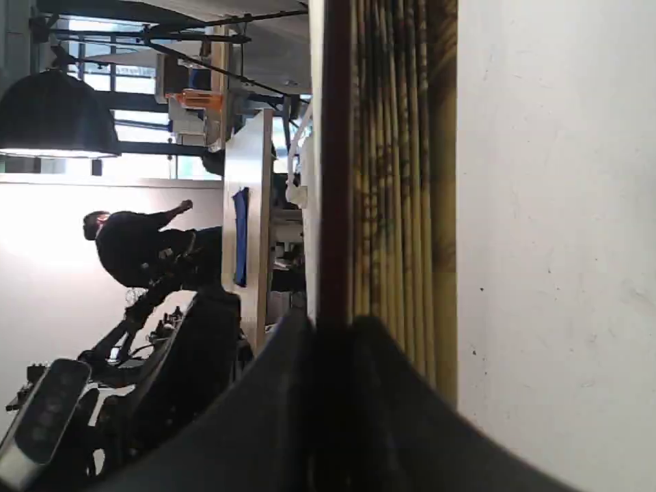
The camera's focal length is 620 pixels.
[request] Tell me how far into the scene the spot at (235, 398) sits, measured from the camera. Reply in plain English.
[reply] The range from the camera to the spot at (235, 398) is 0.085 meters.
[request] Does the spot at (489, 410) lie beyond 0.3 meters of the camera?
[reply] Yep
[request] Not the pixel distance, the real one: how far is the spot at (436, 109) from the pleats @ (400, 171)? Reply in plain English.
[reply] A straight line from the spot at (436, 109) to the pleats @ (400, 171) would be 0.017 meters long.
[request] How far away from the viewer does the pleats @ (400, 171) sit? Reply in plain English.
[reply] Along the camera's viewing axis, the pleats @ (400, 171) is 0.139 meters out.
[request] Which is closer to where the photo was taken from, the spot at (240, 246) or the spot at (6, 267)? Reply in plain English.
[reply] Out of the spot at (240, 246) and the spot at (6, 267), closest to the camera is the spot at (240, 246).
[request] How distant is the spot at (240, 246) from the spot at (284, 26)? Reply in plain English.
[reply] The straight-line distance between the spot at (284, 26) and the spot at (240, 246) is 1.220 meters.
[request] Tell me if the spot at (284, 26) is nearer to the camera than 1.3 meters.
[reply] Nope
